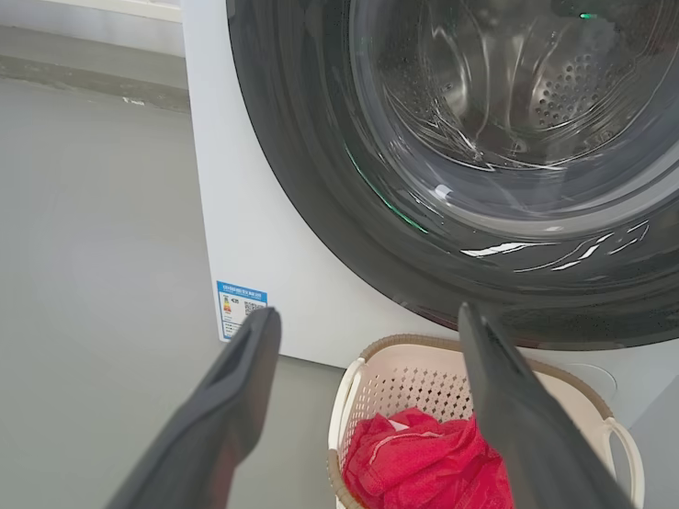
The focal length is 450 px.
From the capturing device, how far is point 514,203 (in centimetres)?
45.4

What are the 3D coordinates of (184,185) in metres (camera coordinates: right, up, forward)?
(-0.310, 0.140, 0.937)

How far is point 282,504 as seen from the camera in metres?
0.49

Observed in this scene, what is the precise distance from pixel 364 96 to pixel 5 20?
56.58 inches

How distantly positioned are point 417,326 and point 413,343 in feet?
0.09

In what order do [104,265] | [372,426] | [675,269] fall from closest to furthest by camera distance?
[675,269] → [372,426] → [104,265]

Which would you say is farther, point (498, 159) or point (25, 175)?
point (25, 175)

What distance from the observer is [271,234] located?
20.91 inches

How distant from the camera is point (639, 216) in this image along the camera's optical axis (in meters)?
0.40

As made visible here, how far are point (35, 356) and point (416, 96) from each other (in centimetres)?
56.8

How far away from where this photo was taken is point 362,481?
0.45 metres

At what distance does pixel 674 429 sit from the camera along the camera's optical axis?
2.076ft

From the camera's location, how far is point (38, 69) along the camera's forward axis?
118.3 centimetres

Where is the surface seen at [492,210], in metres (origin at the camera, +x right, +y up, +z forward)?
(0.164, 0.047, 0.462)

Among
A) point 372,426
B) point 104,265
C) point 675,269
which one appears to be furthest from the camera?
point 104,265

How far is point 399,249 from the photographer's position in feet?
1.55

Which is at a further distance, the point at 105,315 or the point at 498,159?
the point at 105,315

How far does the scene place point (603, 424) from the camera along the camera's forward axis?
1.568 ft

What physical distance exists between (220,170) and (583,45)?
1.229 feet

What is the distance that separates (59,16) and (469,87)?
53.17 inches

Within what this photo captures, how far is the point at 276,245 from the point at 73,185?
556 mm

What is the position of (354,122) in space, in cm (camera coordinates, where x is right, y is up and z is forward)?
(1.5, 12.5, 42.4)
